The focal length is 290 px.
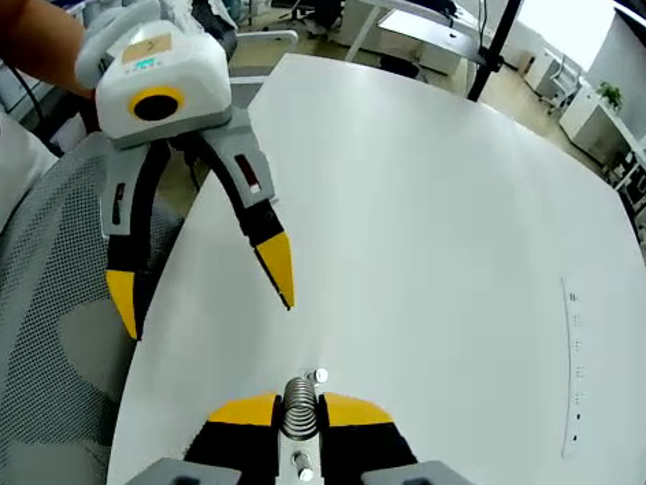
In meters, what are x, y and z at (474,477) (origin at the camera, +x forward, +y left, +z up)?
(0.205, -0.175, -0.252)

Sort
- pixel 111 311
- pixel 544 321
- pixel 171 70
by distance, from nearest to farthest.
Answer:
pixel 171 70 → pixel 111 311 → pixel 544 321

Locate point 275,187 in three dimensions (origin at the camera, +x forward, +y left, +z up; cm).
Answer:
(35.9, 5.9, 7.1)

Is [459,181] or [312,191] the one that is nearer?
[312,191]

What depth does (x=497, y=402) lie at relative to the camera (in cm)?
25.3

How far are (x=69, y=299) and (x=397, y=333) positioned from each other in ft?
1.123

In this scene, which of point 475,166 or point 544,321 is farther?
point 475,166

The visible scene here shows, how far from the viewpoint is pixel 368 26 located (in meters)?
1.556

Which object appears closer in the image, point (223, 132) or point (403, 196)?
point (223, 132)

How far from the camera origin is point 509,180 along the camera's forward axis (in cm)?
45.2

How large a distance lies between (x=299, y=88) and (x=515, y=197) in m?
0.442

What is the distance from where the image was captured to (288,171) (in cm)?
37.5

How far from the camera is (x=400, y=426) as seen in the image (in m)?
0.234

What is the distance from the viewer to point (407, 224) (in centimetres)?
35.7

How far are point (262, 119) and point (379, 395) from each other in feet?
1.370

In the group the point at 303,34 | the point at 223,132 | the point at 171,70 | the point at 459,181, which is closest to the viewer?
the point at 171,70

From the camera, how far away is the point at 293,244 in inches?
12.61

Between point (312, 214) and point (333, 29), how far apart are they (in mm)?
3037

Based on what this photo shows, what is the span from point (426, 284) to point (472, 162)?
277 millimetres

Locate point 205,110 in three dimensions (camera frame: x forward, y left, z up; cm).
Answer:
(13.6, 6.2, 7.3)

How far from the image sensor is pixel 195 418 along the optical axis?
0.698 feet

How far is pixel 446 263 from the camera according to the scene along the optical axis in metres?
0.336

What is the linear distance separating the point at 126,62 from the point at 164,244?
0.814 ft
